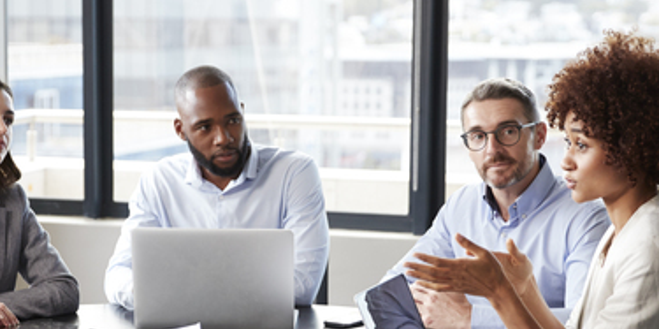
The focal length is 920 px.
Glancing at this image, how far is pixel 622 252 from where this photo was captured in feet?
5.66

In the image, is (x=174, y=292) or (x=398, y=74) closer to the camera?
(x=174, y=292)

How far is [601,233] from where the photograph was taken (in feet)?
7.93

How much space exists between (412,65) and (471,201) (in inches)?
53.3

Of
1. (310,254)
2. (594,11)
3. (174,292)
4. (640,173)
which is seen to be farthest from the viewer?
(594,11)

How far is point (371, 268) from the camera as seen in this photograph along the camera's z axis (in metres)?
3.79

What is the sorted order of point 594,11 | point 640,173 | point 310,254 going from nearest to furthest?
point 640,173, point 310,254, point 594,11

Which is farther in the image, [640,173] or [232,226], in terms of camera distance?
[232,226]

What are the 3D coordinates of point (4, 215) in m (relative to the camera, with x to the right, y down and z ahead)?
(-0.91, 0.14, 2.54)

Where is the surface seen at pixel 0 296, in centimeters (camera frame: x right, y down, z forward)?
(-84, 34, 229)

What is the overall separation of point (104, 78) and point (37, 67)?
0.32m

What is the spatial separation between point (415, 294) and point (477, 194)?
0.50m

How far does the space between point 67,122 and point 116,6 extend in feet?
1.92

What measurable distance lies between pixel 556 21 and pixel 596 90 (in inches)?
84.7

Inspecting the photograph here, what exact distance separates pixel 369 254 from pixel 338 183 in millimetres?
403

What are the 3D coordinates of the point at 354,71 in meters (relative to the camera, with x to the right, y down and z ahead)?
(0.11, -0.40, 4.00)

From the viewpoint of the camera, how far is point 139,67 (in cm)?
416

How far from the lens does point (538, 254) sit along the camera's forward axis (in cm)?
249

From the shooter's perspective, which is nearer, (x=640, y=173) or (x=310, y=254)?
(x=640, y=173)

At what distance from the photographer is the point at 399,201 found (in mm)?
3996

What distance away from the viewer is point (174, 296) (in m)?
2.14

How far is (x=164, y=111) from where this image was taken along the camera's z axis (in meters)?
4.16

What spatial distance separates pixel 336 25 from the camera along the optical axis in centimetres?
400
